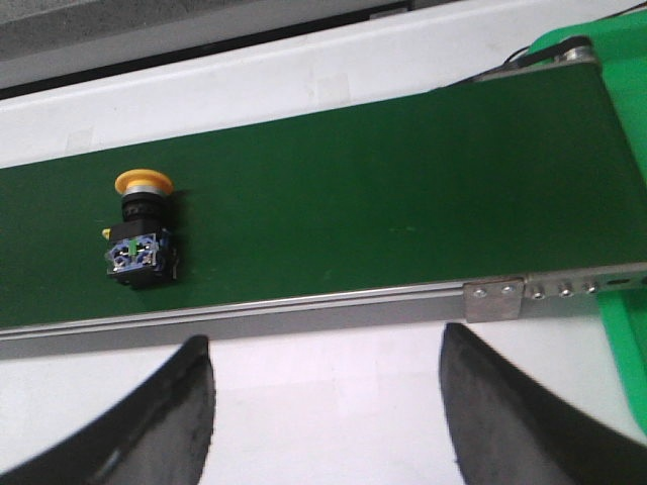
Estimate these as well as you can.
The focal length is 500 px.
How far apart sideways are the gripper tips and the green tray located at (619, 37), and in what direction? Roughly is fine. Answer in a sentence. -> For the fingers to line up with the green tray located at (619, 37), the hand should shift 228 mm right.
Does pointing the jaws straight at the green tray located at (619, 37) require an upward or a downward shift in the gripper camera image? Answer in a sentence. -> In the camera picture, the jaws need to travel toward the green tray located at (619, 37) by going up.
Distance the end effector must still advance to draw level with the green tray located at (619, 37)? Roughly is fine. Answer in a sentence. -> Projected onto the approach axis, the distance from the fingertips to the green tray located at (619, 37) comes to 324 mm.
